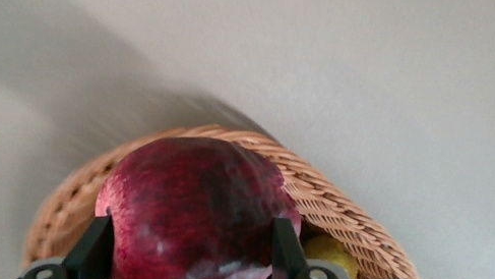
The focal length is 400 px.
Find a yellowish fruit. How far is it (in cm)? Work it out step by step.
Position in the image: (325, 248)
Endpoints: (308, 241), (357, 267)
Apparent span = sqrt((357 - 308)^2 + (267 - 241)^2) = 55 px
Physical span ≈ 4.7 cm
Distance = focal length * physical span / apparent span = 400 * 4.7 / 55 = 34.2 cm
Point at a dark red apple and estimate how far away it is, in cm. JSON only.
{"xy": [191, 203], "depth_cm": 14.4}
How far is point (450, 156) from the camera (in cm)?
36.5
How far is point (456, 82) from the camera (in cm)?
34.7
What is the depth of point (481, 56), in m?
0.344
